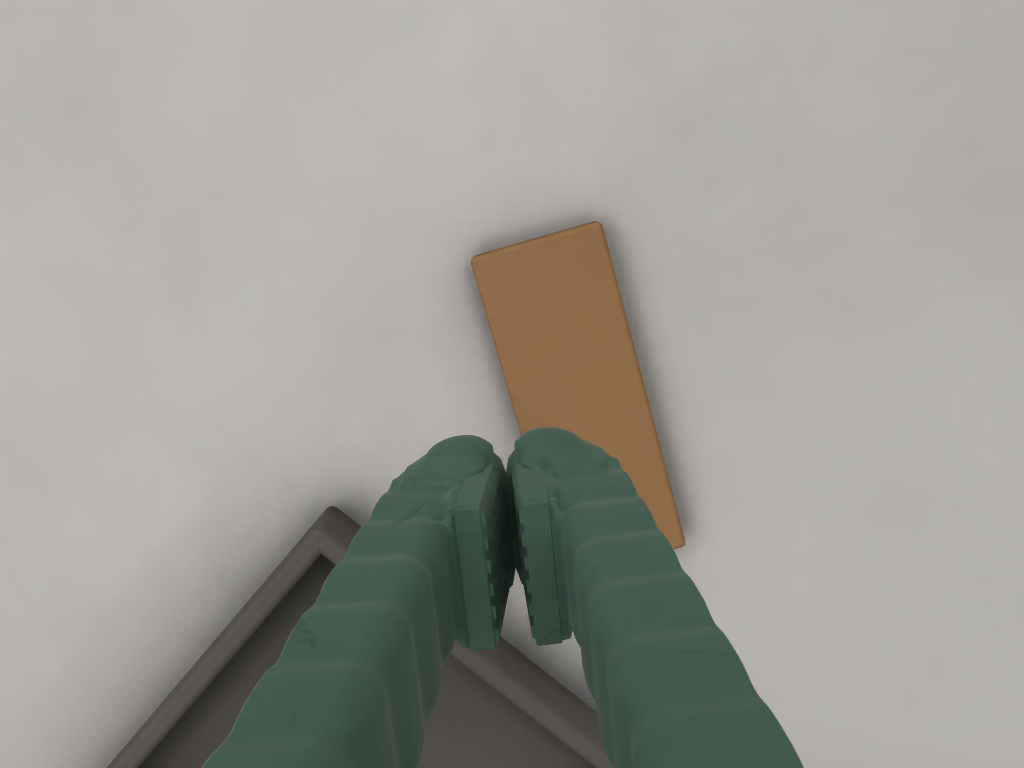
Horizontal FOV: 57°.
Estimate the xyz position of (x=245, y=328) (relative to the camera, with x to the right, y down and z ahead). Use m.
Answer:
(-0.102, -0.021, 0.364)

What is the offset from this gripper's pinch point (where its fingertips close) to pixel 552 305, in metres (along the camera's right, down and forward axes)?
(0.015, -0.062, 0.117)

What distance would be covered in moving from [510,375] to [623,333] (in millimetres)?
45

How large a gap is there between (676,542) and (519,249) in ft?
0.420

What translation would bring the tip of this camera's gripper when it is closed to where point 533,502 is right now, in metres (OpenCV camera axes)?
(0.005, -0.009, -0.038)

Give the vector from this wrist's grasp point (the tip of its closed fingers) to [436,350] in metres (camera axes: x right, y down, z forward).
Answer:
(-0.029, -0.046, 0.133)

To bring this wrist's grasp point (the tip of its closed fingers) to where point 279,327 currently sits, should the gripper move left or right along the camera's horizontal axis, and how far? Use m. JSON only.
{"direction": "left", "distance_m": 0.089}

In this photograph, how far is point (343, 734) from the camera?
0.122 meters

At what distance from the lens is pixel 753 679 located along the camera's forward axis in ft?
1.282

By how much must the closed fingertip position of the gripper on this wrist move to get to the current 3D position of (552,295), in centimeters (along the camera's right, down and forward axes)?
(1.5, -6.5, 11.6)

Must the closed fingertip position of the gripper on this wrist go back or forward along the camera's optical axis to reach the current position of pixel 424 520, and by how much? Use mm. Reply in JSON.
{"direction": "back", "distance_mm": 37}

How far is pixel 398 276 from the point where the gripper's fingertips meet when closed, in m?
0.154

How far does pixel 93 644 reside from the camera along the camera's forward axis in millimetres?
391

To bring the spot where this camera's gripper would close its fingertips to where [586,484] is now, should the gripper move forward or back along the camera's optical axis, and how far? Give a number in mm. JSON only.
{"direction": "back", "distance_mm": 26}

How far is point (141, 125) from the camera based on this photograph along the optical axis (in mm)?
349

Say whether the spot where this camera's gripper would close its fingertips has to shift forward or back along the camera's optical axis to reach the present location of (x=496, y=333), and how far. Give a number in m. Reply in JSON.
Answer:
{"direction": "forward", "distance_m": 0.120}

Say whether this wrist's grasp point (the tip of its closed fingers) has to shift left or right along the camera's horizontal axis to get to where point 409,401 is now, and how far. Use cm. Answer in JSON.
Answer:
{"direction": "left", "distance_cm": 4.0}

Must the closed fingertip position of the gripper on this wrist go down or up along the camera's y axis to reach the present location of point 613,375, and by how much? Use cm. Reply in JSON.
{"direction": "up", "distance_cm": 3.6}

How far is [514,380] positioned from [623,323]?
0.046 metres

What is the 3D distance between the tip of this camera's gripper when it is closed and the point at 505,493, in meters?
0.009
